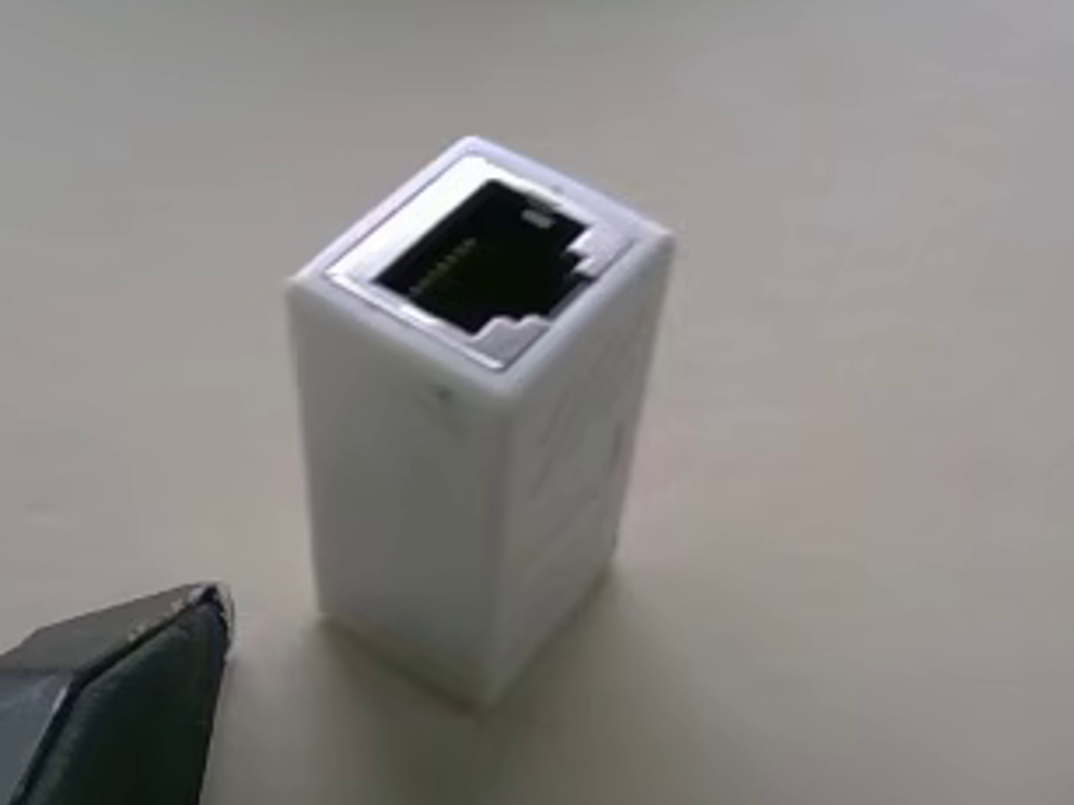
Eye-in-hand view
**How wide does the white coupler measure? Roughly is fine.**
Approx. 1 inch

